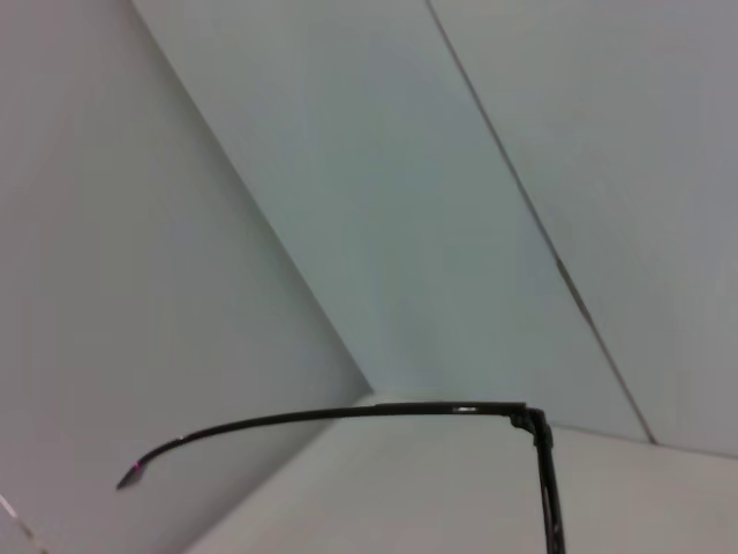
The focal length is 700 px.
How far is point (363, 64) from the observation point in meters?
0.541

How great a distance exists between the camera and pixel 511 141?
0.486 m

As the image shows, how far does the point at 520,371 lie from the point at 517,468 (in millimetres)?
84

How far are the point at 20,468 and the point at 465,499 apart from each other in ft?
1.301

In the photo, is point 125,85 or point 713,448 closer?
point 713,448

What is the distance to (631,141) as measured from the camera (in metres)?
0.422

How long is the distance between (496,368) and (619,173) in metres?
0.265

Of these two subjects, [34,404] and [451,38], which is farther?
[34,404]

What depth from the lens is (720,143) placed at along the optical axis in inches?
15.14

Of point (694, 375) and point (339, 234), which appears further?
point (339, 234)

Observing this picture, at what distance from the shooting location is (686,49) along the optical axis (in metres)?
0.371

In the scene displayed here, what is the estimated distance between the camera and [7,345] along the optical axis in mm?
634

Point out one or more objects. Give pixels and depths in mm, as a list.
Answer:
- pale wall [347,173]: 641 mm

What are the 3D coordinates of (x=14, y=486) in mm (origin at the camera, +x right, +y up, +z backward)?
(-322, -185, -627)

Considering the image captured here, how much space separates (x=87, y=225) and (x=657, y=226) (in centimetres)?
51.6

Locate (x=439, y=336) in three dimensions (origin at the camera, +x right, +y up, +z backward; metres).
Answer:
(0.063, -0.057, -0.691)

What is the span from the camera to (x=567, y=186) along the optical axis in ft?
1.552

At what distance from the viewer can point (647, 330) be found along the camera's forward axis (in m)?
0.494
